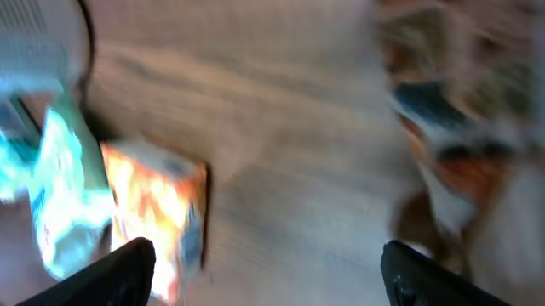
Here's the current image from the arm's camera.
Input: After mirroring the image left-to-right, would the wipes at (x=55, y=184) sit to the left or right of the orange pack at (x=153, y=212)?
[A] left
[B] right
Output: B
Input: Sorting the image centre and the orange pack at (x=153, y=212) by x descending, which comes first, the centre or the object?
[A] the object
[B] the centre
Output: B
